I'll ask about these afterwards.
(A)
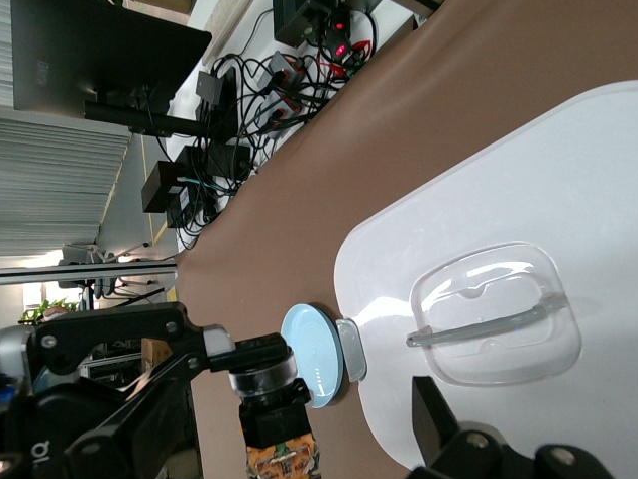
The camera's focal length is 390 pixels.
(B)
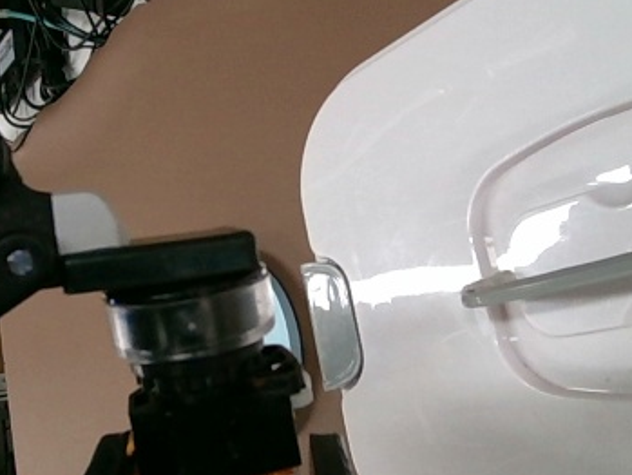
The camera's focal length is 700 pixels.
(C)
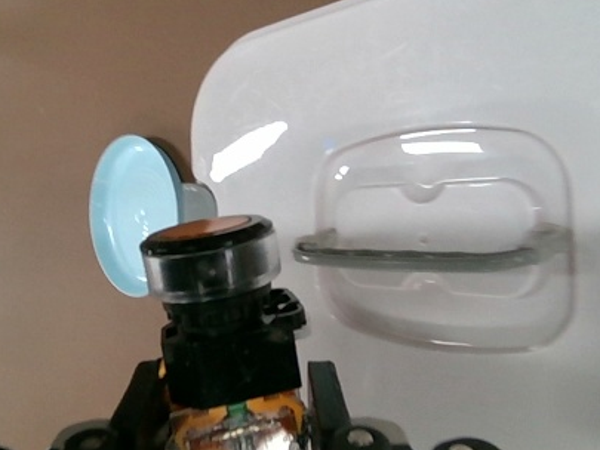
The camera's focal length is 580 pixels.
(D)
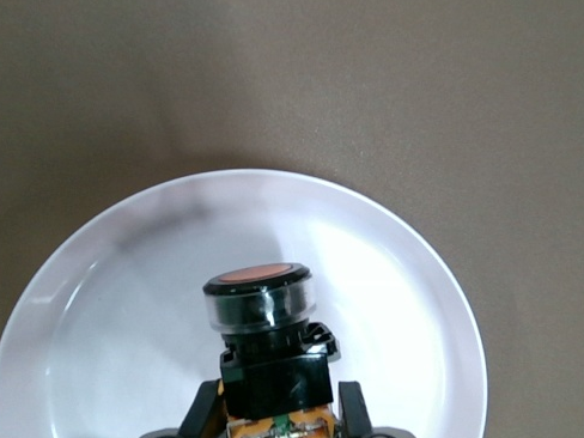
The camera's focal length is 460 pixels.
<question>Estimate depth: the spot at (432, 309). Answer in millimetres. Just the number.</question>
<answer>178</answer>
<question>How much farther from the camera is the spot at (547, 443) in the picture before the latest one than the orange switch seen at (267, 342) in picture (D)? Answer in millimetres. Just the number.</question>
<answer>101</answer>
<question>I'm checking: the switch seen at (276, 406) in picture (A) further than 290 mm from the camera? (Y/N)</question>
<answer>N</answer>
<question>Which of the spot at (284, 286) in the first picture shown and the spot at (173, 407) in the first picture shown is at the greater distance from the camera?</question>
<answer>spot at (284, 286) in the first picture shown</answer>
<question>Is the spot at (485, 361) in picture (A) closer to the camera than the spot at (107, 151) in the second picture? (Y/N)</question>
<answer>Y</answer>
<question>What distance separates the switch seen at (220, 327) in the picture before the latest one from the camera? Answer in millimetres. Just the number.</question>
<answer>134</answer>
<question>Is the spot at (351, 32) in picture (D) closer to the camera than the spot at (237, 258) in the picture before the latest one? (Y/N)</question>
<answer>N</answer>
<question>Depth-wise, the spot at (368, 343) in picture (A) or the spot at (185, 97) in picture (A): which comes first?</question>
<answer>spot at (368, 343) in picture (A)</answer>
